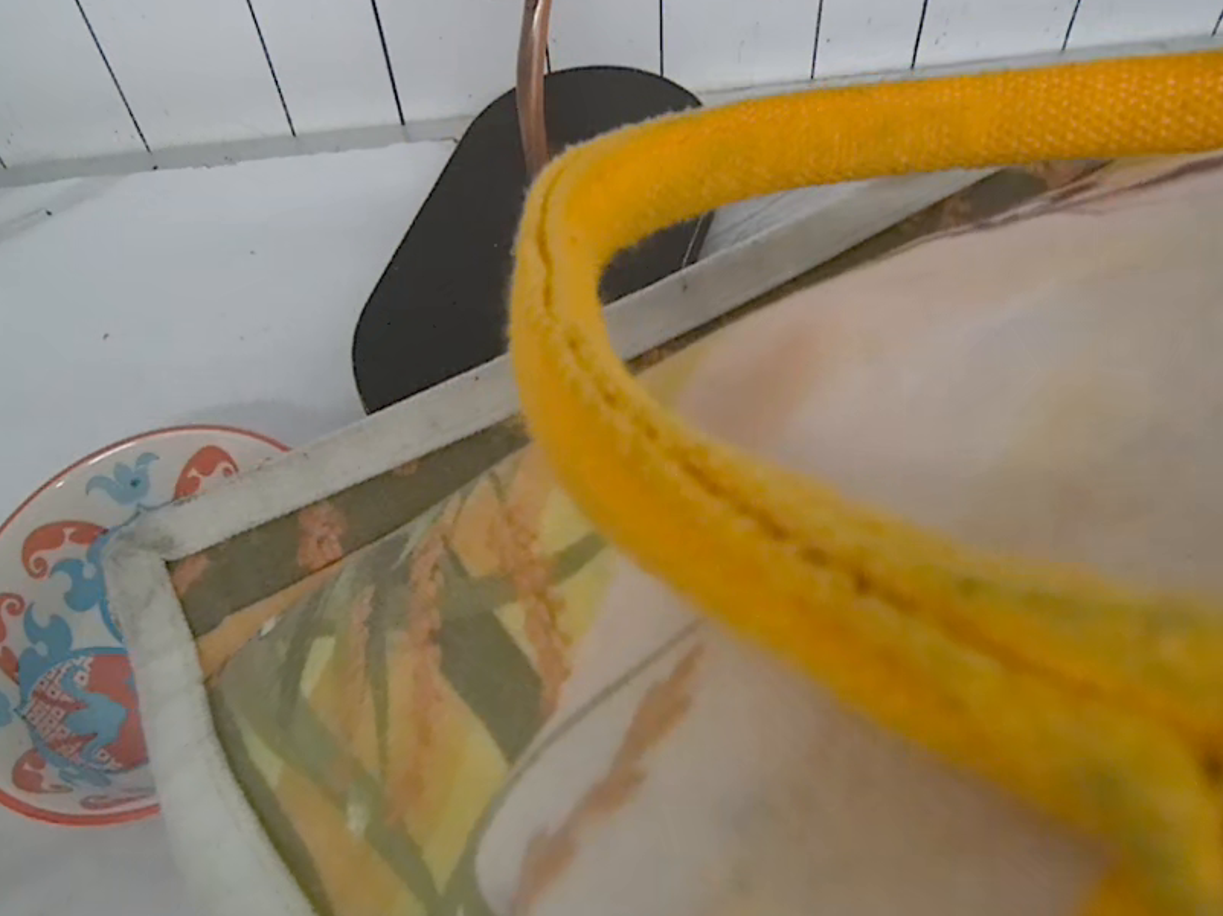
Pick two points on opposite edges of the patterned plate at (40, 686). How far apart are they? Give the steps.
True span ~ 11.4 cm
Opposite edges: (17, 809), (152, 432)
Apparent span = sqrt((152 - 17)**2 + (809 - 432)**2) = 400 px
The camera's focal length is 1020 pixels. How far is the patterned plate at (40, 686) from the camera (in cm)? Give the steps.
Depth = focal length * true span / apparent span = 1020 * 11.4 / 400 = 29.1 cm
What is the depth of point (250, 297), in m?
0.44
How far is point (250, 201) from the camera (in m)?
0.47
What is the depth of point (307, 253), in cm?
45.3
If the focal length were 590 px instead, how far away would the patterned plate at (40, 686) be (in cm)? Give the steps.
Depth = focal length * true span / apparent span = 590 * 11.4 / 400 = 16.8 cm
